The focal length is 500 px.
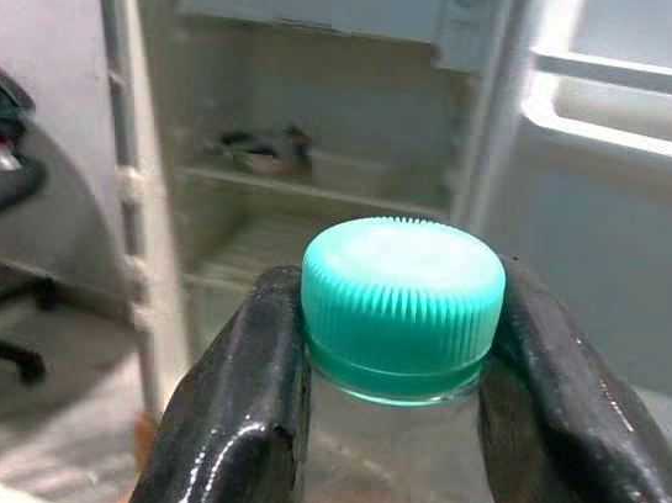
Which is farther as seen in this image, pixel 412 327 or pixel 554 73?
pixel 554 73

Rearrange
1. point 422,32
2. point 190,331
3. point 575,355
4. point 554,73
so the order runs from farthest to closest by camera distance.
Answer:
point 190,331, point 422,32, point 554,73, point 575,355

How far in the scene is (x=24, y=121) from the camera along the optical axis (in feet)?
3.877

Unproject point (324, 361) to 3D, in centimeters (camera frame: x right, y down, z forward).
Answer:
(-0.2, 1.6, 7.2)

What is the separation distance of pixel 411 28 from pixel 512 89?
0.246 meters

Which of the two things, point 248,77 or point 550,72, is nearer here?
point 550,72

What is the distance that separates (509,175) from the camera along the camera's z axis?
0.407 m

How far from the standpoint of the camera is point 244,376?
0.062 metres

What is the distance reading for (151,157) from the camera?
0.659m

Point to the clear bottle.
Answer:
(389, 475)

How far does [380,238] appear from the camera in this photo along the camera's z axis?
0.079 meters

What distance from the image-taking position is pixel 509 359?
6.7 centimetres

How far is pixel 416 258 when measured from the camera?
0.239 feet

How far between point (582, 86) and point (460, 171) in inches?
5.64

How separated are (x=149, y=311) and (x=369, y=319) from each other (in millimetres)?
735

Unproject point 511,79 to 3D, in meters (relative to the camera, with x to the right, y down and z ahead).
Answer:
(0.137, -0.135, 0.384)

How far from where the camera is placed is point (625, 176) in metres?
0.368

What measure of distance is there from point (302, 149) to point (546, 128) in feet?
1.497
